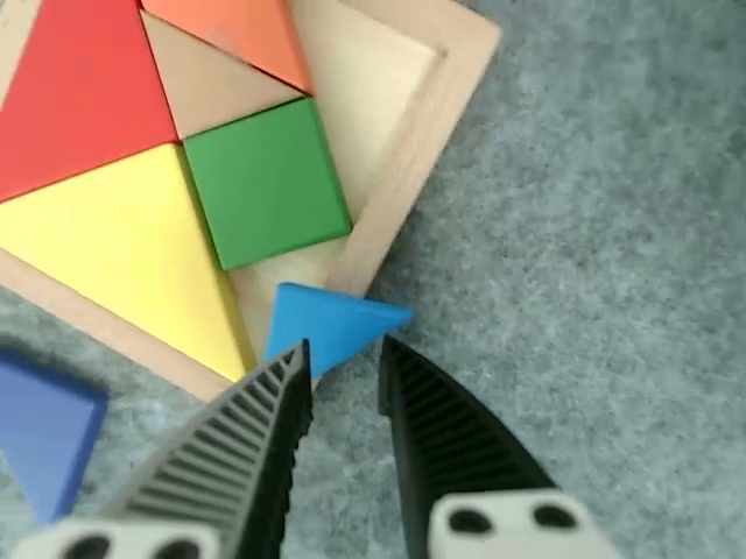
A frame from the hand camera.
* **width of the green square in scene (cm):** 3.5
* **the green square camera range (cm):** 13.3
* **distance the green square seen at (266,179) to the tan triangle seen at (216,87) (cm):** 2.6
